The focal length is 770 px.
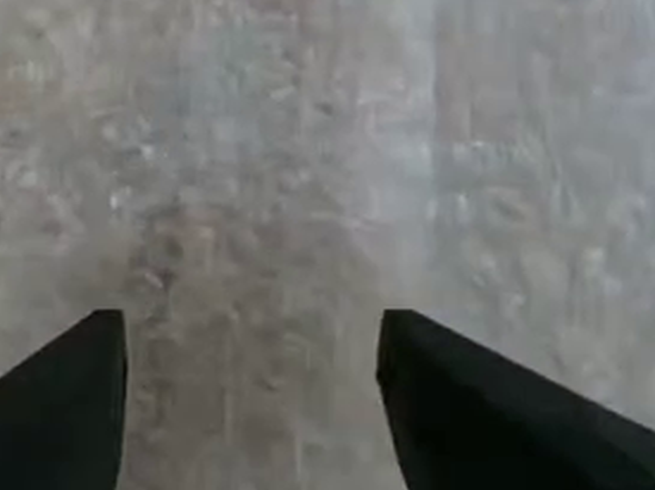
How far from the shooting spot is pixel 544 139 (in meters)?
0.141

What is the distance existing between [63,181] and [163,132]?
0.019 metres

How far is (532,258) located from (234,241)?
0.051 m

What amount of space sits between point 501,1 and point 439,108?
0.90 inches

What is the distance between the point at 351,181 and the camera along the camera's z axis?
13.3 centimetres

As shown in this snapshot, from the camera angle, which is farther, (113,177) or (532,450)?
(113,177)

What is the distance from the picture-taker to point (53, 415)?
0.069 m

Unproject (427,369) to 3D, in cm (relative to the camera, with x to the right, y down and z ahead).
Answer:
(1.1, 1.4, 9.4)

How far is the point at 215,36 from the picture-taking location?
130mm

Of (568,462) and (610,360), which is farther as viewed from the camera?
(610,360)

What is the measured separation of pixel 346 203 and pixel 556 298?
3.9cm

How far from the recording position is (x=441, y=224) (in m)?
0.135

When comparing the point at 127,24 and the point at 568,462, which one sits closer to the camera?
the point at 568,462

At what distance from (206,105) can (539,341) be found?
2.69 inches

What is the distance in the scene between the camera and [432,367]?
9.2cm

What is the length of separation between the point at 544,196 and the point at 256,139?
5.0 centimetres

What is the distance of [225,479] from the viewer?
0.123m

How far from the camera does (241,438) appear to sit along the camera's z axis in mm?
124

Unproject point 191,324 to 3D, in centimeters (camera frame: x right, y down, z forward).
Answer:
(-2.2, 1.3, 12.4)

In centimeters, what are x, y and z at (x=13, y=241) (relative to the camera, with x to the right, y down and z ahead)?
(-5.1, 0.0, 12.0)

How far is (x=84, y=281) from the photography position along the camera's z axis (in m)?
0.122
